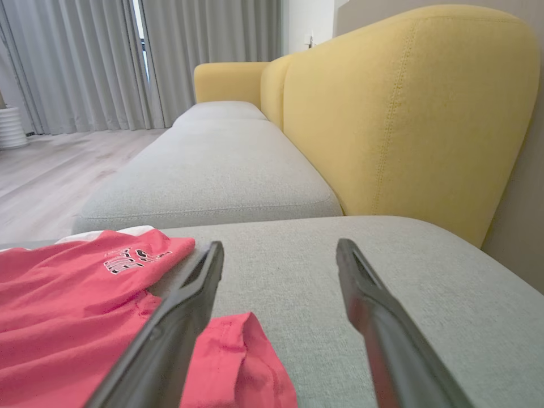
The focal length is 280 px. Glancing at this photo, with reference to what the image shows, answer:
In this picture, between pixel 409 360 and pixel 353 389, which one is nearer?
pixel 409 360

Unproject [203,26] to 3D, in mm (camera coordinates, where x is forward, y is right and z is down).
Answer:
(3098, -729, -1881)

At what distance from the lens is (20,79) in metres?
3.037

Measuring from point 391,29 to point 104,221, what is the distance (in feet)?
2.035

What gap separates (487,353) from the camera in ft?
0.658

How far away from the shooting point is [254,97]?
101.29 inches

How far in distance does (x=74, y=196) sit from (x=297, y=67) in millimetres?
1320

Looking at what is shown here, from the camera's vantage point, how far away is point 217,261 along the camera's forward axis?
9.8cm

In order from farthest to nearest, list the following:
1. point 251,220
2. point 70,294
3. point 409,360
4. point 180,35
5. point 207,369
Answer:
point 180,35, point 251,220, point 70,294, point 207,369, point 409,360

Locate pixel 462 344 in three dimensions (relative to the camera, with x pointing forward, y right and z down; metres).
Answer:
(0.207, 0.151, 0.111)

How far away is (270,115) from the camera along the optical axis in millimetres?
1855

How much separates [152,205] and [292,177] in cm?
30.3

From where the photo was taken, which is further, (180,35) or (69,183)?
(180,35)

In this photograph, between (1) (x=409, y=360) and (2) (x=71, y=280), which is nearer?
(1) (x=409, y=360)

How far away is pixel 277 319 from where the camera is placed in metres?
0.227

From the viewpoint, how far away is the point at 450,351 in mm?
202

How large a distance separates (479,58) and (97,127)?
3.781 metres

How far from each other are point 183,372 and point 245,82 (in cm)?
270.3

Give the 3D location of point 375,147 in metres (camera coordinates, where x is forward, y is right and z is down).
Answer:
(0.521, 0.192, -0.104)

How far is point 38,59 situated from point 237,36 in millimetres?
2119

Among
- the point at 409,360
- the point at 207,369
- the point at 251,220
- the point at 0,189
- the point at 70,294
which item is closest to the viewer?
the point at 409,360

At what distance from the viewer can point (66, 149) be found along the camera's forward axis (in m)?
2.538

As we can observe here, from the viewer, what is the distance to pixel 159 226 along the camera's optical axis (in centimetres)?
52.6
